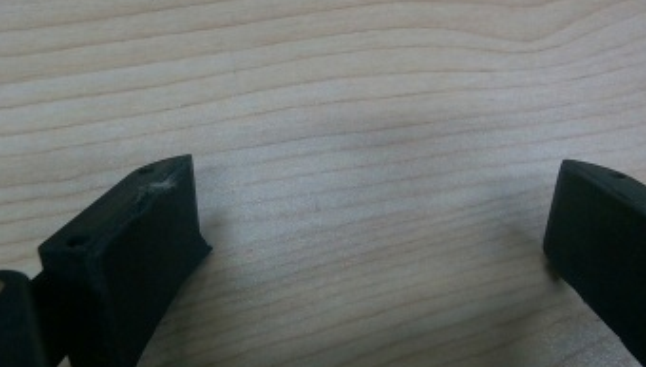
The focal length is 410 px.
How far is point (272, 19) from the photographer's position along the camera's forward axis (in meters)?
0.132

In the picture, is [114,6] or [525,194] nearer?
[525,194]

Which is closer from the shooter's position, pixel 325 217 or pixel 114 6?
pixel 325 217

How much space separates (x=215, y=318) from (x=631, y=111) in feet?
0.414

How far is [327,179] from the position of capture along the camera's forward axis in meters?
0.109

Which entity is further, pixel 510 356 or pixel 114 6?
pixel 114 6

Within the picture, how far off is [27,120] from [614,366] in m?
0.161

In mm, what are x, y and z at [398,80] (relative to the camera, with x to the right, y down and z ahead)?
(22, -31, 121)

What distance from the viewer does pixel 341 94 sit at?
4.70 inches

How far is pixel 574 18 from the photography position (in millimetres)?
130

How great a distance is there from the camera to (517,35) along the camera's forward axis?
127 mm

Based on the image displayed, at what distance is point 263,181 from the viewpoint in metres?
0.109

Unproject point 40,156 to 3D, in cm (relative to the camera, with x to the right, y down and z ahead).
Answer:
(-7.7, -0.7, 11.4)

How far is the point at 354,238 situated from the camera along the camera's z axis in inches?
4.03

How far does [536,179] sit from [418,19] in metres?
0.062

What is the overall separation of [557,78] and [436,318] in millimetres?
81

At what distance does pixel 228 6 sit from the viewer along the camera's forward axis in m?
0.134

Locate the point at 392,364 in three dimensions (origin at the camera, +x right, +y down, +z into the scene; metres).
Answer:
(0.015, 0.039, 0.091)

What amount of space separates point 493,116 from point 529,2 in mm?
49

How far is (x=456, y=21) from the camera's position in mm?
130

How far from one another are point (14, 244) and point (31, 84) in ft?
0.162
